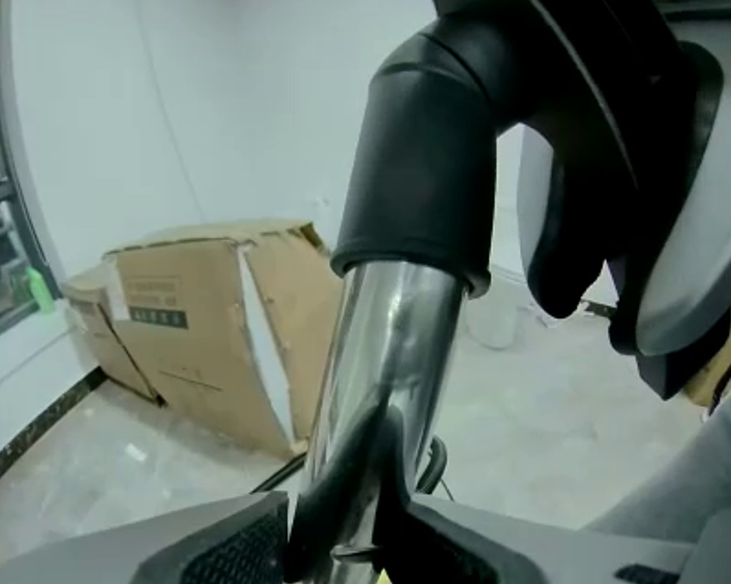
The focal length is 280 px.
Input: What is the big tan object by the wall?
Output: It is a cardboard box.
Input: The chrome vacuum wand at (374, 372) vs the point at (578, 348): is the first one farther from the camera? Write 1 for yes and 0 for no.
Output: 0
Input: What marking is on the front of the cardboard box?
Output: It has a dark printed rectangle with light characters in it.
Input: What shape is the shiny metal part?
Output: It is a straight, cylindrical tube.
